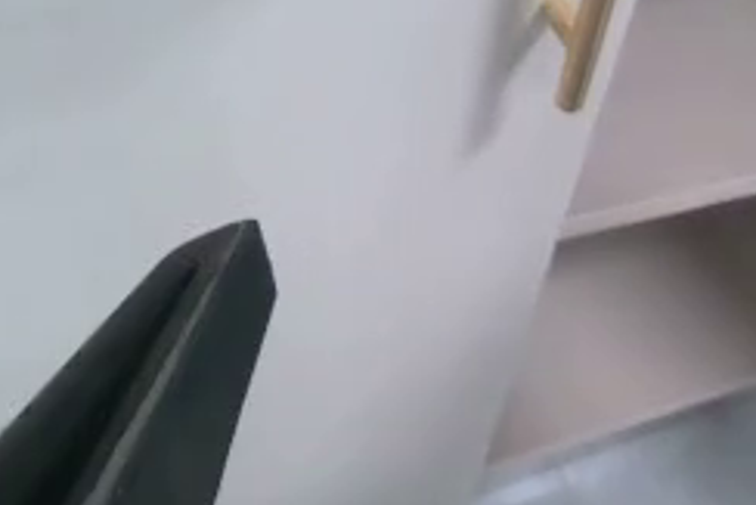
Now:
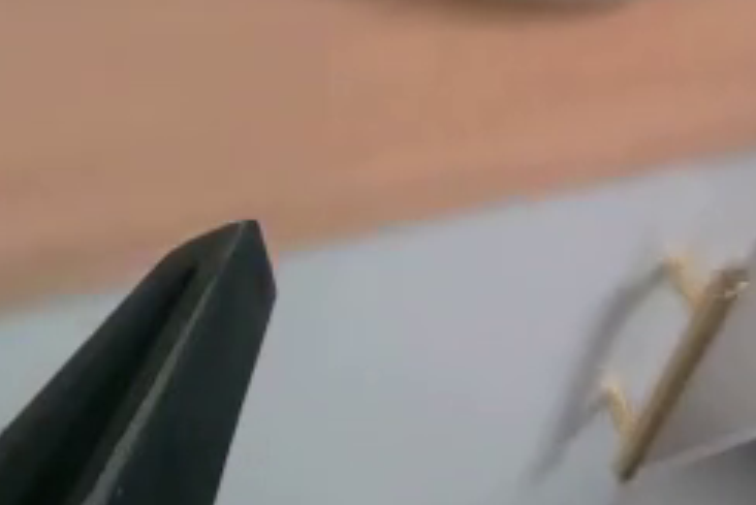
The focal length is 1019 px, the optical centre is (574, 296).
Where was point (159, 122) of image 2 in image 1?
out of view
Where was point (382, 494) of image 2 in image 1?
[278, 98]
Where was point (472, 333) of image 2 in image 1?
out of view
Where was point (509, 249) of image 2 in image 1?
out of view
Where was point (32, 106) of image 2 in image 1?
out of view
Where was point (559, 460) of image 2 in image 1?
[496, 115]
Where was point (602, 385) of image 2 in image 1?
out of view
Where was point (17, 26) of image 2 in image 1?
out of view
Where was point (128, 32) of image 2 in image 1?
out of view
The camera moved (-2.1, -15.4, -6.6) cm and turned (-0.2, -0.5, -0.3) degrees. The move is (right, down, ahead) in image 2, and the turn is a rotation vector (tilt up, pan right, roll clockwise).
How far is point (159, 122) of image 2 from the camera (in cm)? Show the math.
In image 1: out of view, so can't triangulate
Estimated depth ≈ 23.3 cm
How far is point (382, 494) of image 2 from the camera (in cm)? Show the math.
In image 1: (278, 98)
Lens distortion: small
Without the rotation = (278, 98) rotated by (0.2, 0.5, 0.3) degrees = (288, 93)
Shift in y = 93 − 494 = -401 px
Pixels from centre = 93 − 296 = -203 px
Depth = (focal length × move down − pixels from centre × move ahead) / shift = (1019 × (-15.4) − (-203) × (-6.6)) / (-401) = (-15692.6 − 1339.8) / (-401) = -17032.4 / (-401) = 42.5 cm
